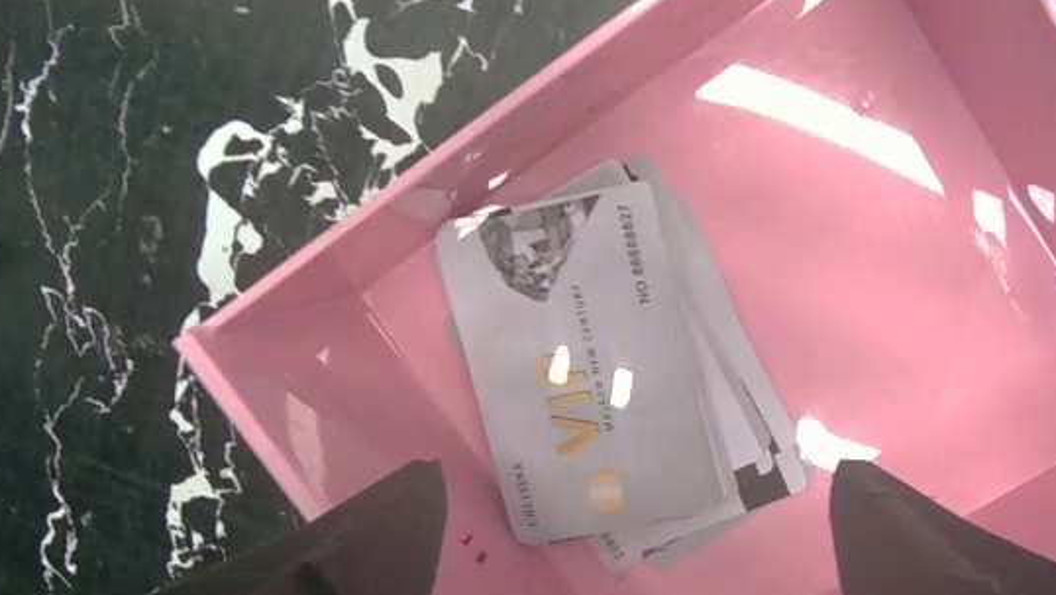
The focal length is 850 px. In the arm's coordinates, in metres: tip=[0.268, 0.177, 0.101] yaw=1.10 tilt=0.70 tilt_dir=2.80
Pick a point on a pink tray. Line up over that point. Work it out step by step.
Pink tray: pixel (850, 83)
Going straight down, the gripper lands at: (643, 384)
Gap right in the image ≈ 0.051 m
Gap up in the image ≈ 0.076 m
Image right, in the arm's axes = (cos(yaw), sin(yaw)) = (cos(1.10), sin(1.10)) = (0.454, 0.891)
Image up, in the arm's axes = (-sin(yaw), cos(yaw)) = (-0.891, 0.454)
Move = gap right × image right + gap up × image up = 0.051 × (0.454, 0.891) + 0.076 × (-0.891, 0.454) = (-0.045, 0.080) m
Target = tip + move = (0.268, 0.177) + (-0.045, 0.080) = (0.223, 0.257) m
Length of the move = √((-0.045)² + 0.080²) = 0.092 m
Lined up before the move (within 0.02 m)? 0.092 ≥ 0.02, so no
